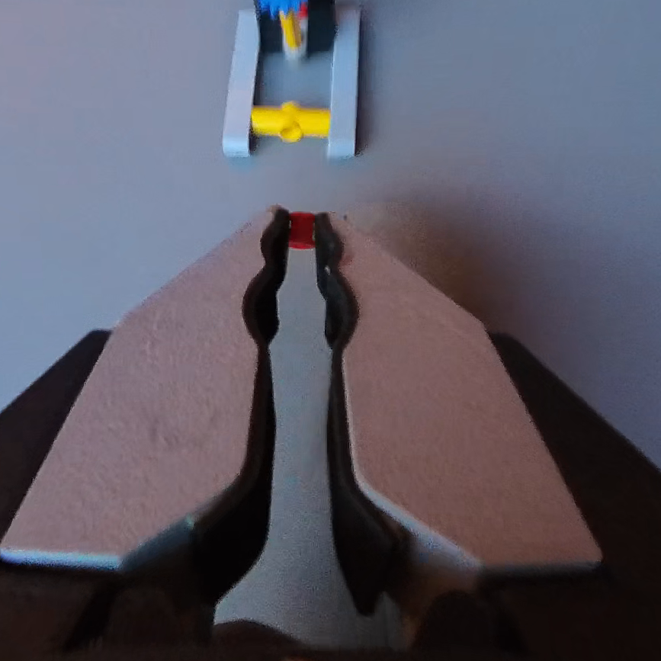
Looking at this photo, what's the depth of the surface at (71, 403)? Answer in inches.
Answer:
The surface at (71, 403) sits about 3.2 in away.
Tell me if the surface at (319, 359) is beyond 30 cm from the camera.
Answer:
no
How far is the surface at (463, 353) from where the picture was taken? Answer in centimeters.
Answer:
The surface at (463, 353) sits about 9.3 cm away.
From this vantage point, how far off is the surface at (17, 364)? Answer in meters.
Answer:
Somewhere near 0.168 m.
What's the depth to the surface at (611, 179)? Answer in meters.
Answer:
0.183 m, roughly.
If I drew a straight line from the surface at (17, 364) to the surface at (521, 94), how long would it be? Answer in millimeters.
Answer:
The distance is about 172 mm.
